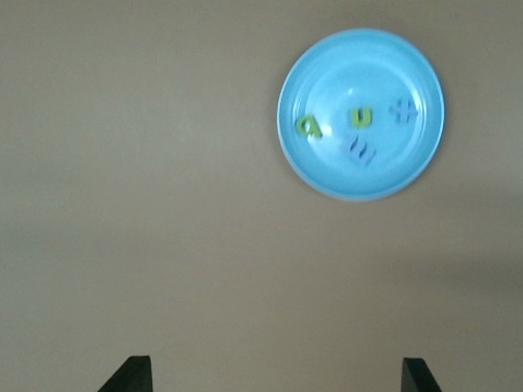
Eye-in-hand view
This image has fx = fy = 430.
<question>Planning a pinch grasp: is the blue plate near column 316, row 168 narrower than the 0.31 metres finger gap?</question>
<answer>yes</answer>
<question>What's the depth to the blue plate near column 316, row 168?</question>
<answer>around 53.8 centimetres</answer>
